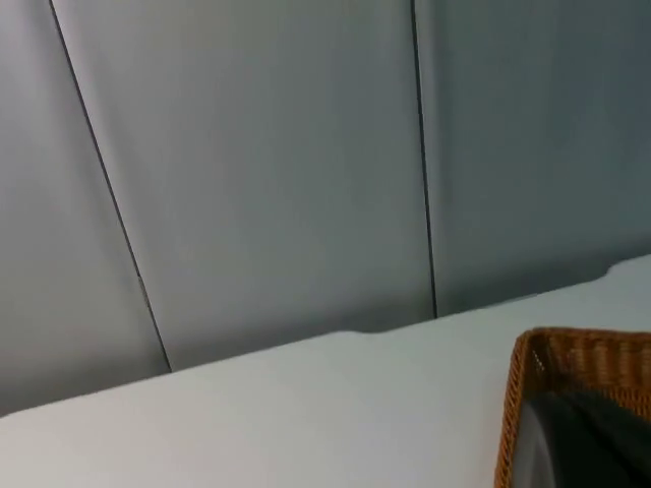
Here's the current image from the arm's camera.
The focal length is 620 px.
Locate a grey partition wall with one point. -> (265, 173)
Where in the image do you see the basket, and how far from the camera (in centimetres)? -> (569, 356), 68.9 centimeters
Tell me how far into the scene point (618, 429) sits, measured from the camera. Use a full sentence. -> Point (618, 429) lies at roughly 10.0 centimeters from the camera.
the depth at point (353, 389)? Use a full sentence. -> The range from the camera to point (353, 389) is 75.9 centimeters.
